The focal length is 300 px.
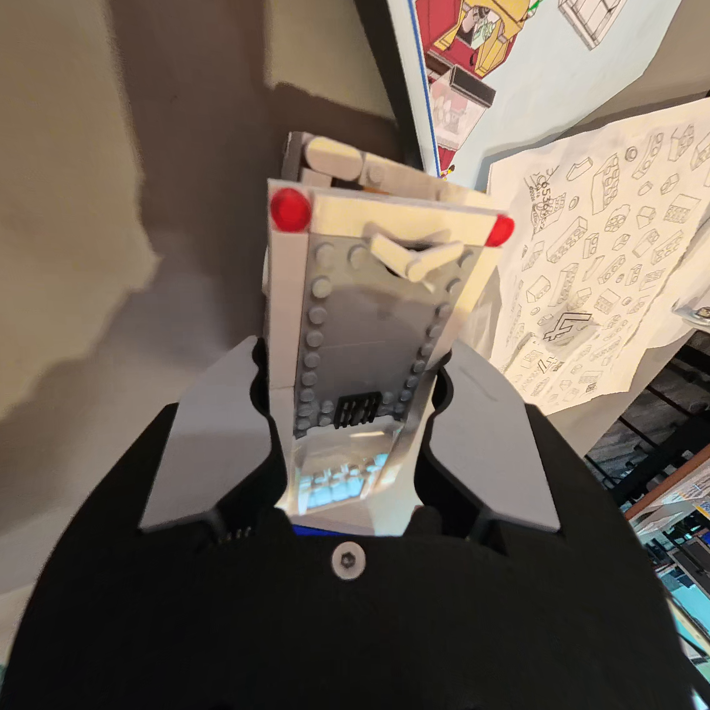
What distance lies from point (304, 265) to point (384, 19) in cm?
12.0

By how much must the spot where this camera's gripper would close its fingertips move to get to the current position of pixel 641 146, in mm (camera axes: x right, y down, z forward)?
(159, -106, 20)

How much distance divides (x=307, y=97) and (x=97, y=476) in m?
0.265

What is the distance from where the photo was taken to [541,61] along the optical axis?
0.391ft

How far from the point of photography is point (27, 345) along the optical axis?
0.486 feet

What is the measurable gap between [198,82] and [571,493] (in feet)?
0.575

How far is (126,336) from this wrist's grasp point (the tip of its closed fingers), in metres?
0.122

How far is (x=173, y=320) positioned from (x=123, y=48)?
0.348ft

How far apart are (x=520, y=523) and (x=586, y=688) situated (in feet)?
0.077

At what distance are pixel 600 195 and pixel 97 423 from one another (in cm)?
33.3

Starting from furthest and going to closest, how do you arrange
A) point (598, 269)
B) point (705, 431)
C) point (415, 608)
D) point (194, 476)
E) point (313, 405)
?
point (705, 431) > point (598, 269) > point (313, 405) > point (194, 476) > point (415, 608)

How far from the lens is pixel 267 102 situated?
0.120 m

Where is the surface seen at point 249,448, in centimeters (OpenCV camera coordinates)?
(-2.6, 2.3, 7.4)

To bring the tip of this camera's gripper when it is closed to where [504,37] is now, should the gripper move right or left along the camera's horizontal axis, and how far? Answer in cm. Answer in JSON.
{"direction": "right", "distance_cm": 5.4}

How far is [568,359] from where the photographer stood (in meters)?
0.262

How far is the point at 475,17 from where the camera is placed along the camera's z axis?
98 millimetres

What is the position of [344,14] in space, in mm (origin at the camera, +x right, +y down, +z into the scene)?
(-4, -128, 112)

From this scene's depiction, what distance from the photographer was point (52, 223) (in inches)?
4.87

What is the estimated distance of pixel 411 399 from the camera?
0.117 m

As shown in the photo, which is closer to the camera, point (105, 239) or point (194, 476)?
point (194, 476)

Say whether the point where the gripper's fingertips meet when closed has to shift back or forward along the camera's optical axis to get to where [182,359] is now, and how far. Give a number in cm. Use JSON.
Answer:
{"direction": "forward", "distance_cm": 3.2}

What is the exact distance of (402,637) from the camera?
0.137ft

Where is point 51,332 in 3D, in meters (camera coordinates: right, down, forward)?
(-0.150, -0.011, 0.148)

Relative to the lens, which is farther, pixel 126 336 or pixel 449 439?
pixel 126 336

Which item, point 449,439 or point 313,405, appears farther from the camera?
point 313,405

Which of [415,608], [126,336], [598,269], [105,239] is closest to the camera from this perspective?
[415,608]

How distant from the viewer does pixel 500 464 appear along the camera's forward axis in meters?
0.070
